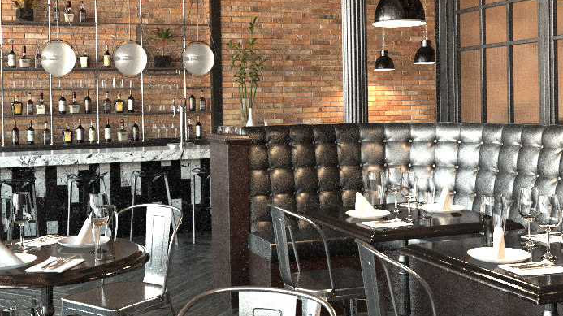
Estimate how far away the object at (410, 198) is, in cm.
366.9
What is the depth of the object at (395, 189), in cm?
395.0
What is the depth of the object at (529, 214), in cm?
298.1
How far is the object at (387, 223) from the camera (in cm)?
357.7
